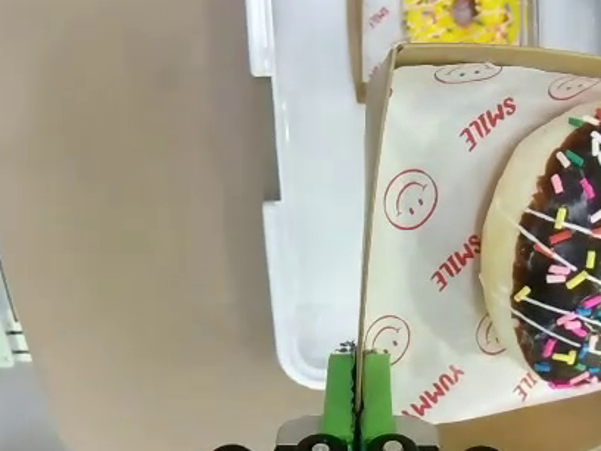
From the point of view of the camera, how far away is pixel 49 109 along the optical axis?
0.412 metres

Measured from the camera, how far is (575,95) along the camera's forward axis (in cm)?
17.4

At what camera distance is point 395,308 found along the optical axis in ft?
0.598

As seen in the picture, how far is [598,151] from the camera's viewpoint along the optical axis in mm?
156

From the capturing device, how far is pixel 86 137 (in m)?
0.421

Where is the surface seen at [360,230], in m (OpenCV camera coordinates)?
(0.050, 0.004, 0.452)

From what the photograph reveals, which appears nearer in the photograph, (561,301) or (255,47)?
(561,301)

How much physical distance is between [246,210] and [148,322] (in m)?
0.144

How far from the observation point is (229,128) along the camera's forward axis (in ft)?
1.392

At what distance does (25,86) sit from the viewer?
1.327 feet

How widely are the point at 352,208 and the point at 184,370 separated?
0.224 metres

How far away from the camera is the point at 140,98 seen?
1.356 ft

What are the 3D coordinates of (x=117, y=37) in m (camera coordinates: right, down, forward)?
(-0.149, -0.151, 0.397)

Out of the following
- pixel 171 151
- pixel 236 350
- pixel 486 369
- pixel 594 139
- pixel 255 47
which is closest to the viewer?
pixel 594 139

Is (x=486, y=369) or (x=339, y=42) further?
(x=339, y=42)

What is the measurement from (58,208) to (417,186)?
0.366 meters

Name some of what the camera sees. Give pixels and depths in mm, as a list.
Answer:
- cardboard box (451,260): 184 mm

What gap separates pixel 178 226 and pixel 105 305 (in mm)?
109
